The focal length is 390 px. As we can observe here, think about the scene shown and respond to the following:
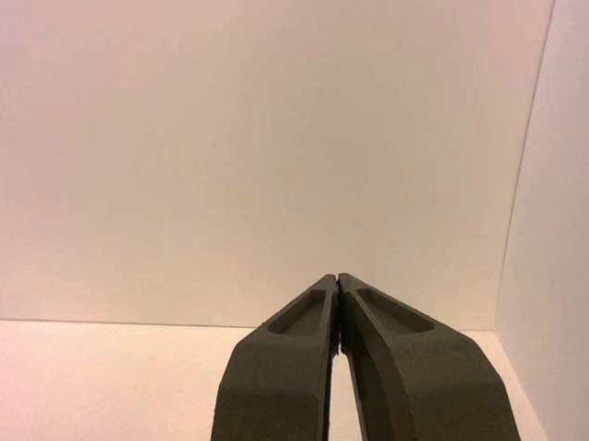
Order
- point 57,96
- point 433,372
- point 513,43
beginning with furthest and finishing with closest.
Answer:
point 57,96, point 513,43, point 433,372

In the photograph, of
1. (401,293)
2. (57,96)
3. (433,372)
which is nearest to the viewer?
(433,372)

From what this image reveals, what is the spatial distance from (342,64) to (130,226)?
1.215 feet

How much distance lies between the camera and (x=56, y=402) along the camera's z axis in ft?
1.711

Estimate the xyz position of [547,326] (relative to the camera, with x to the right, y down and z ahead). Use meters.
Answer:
(0.312, 0.131, 0.463)

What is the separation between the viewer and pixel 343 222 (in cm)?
55.3

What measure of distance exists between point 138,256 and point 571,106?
0.594 meters

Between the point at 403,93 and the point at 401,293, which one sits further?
the point at 401,293

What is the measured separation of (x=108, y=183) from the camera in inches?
21.77

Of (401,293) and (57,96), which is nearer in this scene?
(57,96)

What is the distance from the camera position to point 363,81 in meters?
0.482

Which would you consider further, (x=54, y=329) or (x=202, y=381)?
(x=54, y=329)

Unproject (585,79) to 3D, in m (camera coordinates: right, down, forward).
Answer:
(0.307, -0.149, 0.391)

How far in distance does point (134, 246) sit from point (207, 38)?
31.1 centimetres

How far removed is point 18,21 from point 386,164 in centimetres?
48.3

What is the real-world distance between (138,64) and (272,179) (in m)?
0.218

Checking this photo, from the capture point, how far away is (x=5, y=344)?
61.8 cm

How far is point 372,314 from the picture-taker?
0.099 meters

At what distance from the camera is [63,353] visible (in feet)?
1.952

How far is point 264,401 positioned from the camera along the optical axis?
7.0 centimetres

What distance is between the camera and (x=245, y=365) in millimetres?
76

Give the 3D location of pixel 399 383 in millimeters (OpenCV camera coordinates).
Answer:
(19, 30, 70)

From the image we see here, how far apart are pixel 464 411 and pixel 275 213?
490 mm
